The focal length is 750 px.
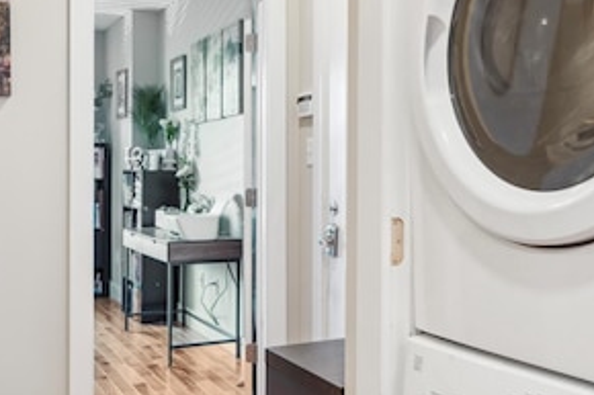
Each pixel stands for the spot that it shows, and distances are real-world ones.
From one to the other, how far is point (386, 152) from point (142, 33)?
5.73 metres

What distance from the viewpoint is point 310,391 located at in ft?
5.28

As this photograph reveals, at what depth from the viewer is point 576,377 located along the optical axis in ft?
3.19

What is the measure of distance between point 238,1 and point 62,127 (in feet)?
6.38

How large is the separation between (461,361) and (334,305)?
2262 millimetres

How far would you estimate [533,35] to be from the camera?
1032 mm

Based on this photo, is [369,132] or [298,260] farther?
[298,260]

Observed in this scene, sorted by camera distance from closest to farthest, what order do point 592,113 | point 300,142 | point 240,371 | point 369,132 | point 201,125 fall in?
point 592,113 < point 369,132 < point 300,142 < point 240,371 < point 201,125

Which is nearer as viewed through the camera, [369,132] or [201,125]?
[369,132]

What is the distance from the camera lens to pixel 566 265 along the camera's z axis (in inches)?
38.1

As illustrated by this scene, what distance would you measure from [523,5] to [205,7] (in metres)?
4.55

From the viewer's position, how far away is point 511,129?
1.07 m

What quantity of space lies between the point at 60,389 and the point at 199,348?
1.99 m

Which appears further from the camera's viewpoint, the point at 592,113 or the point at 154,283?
the point at 154,283

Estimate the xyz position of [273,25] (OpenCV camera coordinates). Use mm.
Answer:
(-106, -809, 3503)

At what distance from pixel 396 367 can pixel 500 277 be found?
0.31m

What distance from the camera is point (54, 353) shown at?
3.12m

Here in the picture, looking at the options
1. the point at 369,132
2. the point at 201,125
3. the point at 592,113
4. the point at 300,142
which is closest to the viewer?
the point at 592,113

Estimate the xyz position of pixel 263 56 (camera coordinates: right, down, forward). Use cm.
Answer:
(-16, -67, 355)

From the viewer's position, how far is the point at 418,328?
1.29m

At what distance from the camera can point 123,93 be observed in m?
6.78

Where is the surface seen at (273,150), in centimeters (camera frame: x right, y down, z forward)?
(-11, -22, 354)

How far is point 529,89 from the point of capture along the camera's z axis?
1041mm
